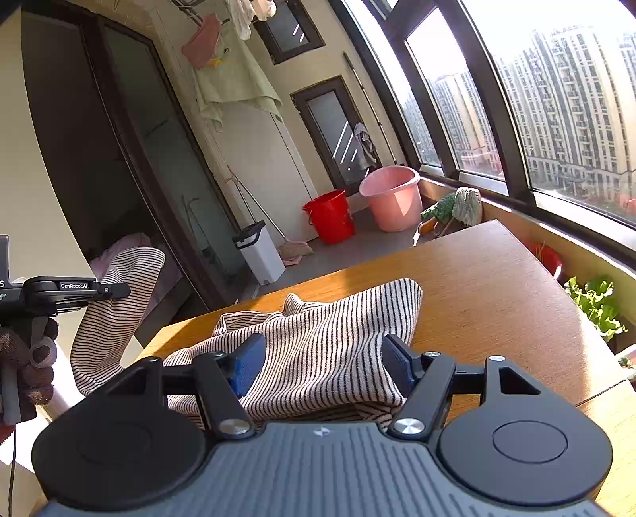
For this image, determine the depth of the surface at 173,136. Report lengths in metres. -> around 1.969 m
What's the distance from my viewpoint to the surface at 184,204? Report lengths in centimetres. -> around 198.1 cm
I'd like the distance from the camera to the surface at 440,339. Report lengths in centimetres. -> around 21.0 cm
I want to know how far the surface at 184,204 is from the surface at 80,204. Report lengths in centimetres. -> around 79.8 cm
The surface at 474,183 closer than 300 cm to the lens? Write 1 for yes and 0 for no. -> 1
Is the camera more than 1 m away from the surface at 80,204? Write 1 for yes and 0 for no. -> 1
